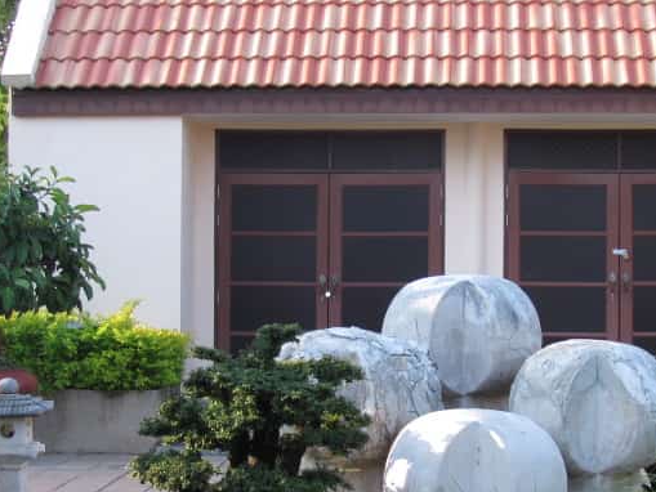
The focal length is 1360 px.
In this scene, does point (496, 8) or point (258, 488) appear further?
point (496, 8)

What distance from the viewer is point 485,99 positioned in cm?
1250

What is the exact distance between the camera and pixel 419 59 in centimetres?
1278

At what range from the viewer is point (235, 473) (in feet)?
18.6

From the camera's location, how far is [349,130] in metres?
13.5

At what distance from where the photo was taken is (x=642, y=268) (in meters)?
13.2

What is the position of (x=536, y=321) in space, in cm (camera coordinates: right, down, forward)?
(116, 42, 748)

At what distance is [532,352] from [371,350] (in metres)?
1.16

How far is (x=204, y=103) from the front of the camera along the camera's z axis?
1283 centimetres

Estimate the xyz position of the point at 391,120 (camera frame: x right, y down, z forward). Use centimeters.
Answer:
(61, -121, 1311)

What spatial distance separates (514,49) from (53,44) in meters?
4.42

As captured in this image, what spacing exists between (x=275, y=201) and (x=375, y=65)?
1790 millimetres

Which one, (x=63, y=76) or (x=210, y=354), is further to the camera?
(x=63, y=76)

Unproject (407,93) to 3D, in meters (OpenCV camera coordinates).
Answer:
(0.74, -1.41, 12.56)

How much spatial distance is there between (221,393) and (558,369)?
1.76m

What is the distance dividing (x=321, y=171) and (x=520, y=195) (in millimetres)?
1976

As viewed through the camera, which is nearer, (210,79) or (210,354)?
(210,354)

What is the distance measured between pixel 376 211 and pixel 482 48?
1915 millimetres

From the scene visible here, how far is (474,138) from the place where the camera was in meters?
13.3

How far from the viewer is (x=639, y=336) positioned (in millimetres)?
13153

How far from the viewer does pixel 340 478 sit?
6.03 metres
